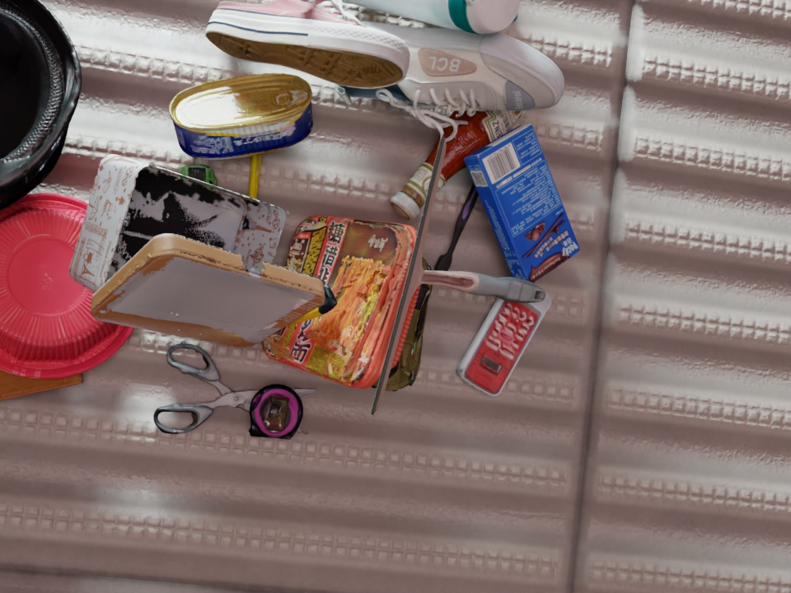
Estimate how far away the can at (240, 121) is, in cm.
79.6
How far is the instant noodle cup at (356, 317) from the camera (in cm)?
77.1
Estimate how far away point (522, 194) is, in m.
0.813
